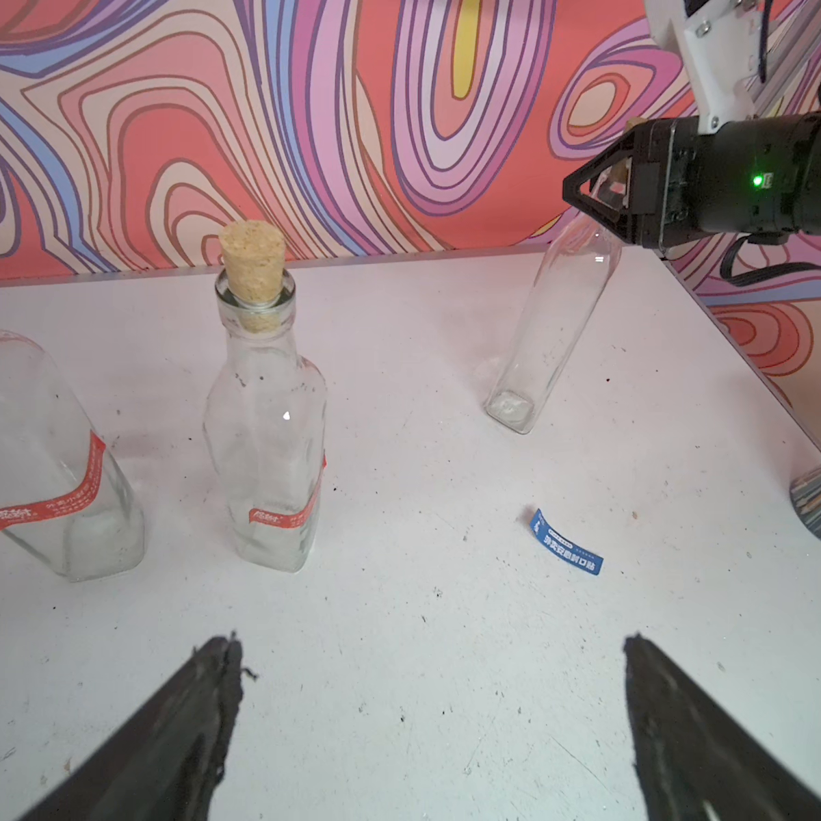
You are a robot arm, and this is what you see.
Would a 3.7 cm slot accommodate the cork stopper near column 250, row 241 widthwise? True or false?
true
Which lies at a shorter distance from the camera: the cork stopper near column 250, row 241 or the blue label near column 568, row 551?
The cork stopper.
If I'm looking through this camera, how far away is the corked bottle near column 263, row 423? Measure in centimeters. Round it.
Close to 22 cm.
